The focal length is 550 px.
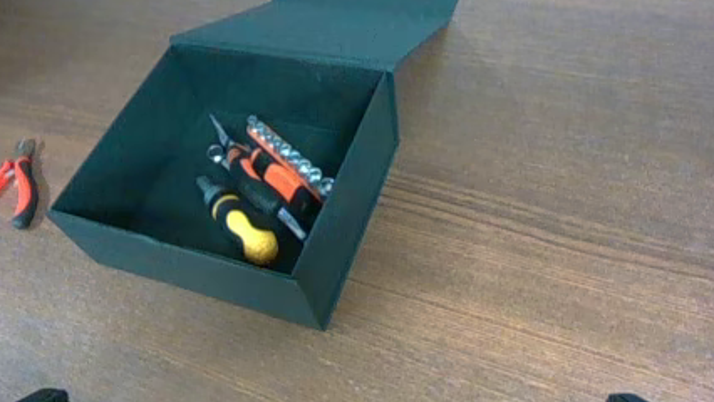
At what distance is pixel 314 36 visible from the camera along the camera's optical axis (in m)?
0.481

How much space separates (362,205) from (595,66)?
9.97 inches

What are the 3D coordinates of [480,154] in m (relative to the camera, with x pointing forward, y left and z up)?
(0.453, -0.101, 0.037)

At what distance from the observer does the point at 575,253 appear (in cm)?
39.2

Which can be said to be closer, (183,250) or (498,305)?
(183,250)

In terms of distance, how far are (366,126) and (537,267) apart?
157 mm

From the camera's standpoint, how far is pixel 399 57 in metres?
0.421

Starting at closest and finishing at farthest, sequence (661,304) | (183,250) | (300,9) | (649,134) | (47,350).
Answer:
1. (183,250)
2. (661,304)
3. (47,350)
4. (649,134)
5. (300,9)

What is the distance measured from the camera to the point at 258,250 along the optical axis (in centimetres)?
39.3

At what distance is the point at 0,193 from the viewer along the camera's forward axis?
1.647 feet

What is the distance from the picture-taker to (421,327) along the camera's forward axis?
0.375 meters

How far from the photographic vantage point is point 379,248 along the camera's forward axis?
41.5 cm

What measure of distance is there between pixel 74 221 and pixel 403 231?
238mm

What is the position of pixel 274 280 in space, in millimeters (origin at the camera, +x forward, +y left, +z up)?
(329, 51, -49)

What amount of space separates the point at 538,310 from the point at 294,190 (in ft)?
0.658

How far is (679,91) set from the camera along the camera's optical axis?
1.525 feet

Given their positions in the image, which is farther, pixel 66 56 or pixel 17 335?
pixel 66 56

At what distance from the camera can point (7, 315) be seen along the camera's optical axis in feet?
1.386

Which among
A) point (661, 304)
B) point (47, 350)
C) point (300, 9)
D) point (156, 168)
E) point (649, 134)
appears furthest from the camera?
point (300, 9)

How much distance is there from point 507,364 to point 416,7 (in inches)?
14.91

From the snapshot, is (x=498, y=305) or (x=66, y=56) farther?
(x=66, y=56)

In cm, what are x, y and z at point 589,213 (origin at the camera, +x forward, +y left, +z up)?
(40.9, -17.2, -1.0)

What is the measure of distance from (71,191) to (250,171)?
13.7 cm
